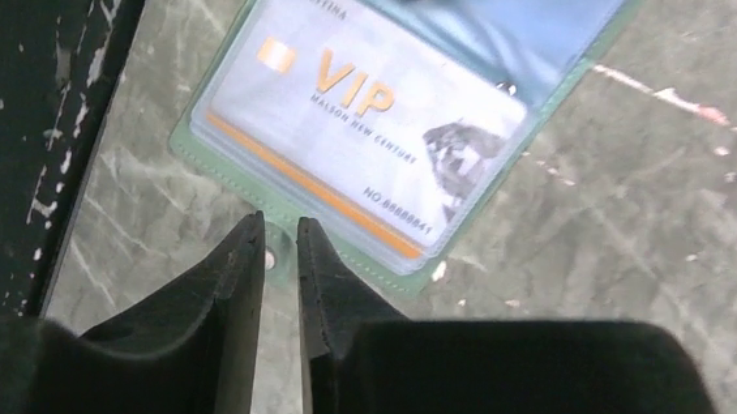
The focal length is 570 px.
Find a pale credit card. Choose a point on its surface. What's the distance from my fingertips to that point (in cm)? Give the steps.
Where the fingertips would meet: pixel (277, 230), depth ≈ 14.9 cm
Pale credit card: pixel (360, 115), depth ≈ 19.4 cm
Ahead = object depth − fingertip depth = 19.4 − 14.9 = 4.5 cm
Right of the fingertips ≈ 2.7 cm
Down from the fingertips ≈ -3.4 cm
Total distance = √(ahead² + right² + down²) = √(4.5² + 2.7² + (-3.4)²) = 6.3 cm
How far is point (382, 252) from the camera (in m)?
0.204
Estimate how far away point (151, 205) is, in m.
0.217
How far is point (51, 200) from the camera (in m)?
0.224
